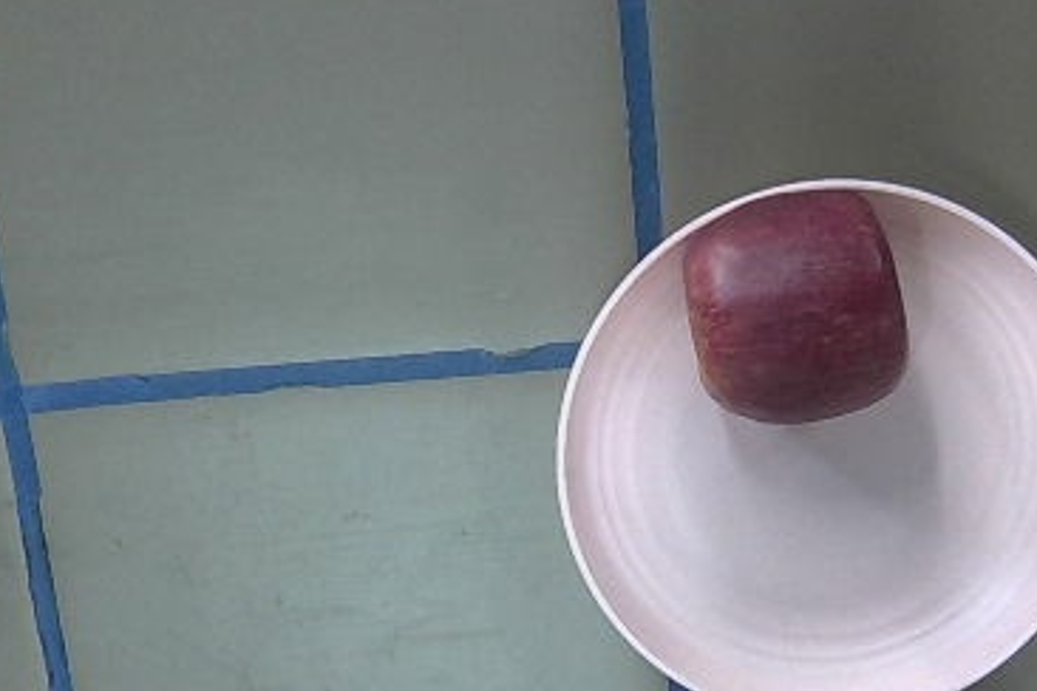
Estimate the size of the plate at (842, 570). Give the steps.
Real span ~ 19.5 cm
Edges: (637, 648), (1030, 256)
Apparent span = sqrt((1030 - 637)**2 + (648 - 256)**2) = 555 px
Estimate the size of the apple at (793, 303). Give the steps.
Real span ~ 7.2 cm
Edges: (772, 195), (817, 420)
Apparent span = sqrt((817 - 772)**2 + (420 - 195)**2) = 229 px
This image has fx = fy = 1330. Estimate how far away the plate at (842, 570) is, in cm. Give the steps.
Depth = focal length * real span / apparent span = 1330 * 19.5 / 555 = 46.7 cm
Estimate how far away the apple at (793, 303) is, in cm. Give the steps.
Depth = focal length * real span / apparent span = 1330 * 7.2 / 229 = 41.8 cm
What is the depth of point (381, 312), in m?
0.481
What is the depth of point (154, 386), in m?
0.485
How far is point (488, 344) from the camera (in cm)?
48.4
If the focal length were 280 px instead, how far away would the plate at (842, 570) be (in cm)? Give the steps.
Depth = focal length * real span / apparent span = 280 * 19.5 / 555 = 9.8 cm
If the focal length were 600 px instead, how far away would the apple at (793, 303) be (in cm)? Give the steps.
Depth = focal length * real span / apparent span = 600 * 7.2 / 229 = 18.9 cm
